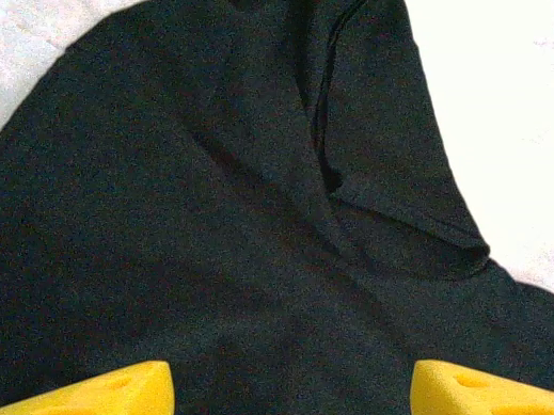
Query: How far would the fingers have to move in a straight line to touch the black cloth near column 220, row 181?
Result: 10.5 centimeters
